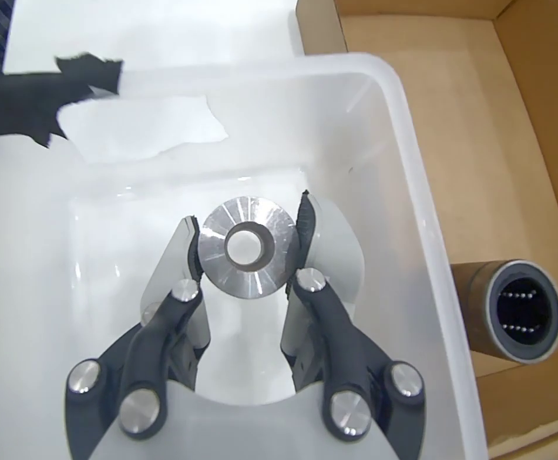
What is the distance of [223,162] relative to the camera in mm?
177

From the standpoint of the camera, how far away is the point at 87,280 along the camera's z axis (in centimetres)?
17.1

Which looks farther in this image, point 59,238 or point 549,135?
point 549,135

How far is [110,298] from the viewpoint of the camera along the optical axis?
0.172m

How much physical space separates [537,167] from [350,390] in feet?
0.936

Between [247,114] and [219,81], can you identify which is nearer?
[219,81]

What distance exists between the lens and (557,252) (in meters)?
0.229

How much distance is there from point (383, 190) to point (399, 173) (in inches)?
0.52

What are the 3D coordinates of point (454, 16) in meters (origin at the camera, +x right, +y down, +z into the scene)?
(0.165, -0.199, 0.247)

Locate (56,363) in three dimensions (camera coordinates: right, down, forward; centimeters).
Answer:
(-13.3, 8.0, 15.6)

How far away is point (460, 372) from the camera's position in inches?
4.08

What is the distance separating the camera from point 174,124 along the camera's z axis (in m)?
0.127

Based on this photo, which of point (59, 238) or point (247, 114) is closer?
point (247, 114)

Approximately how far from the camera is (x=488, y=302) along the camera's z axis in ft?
0.445

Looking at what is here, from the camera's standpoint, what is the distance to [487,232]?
8.72 inches

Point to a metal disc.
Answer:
(234, 279)

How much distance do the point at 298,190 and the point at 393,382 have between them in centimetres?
14.8

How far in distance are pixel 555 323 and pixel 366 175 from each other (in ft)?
0.401
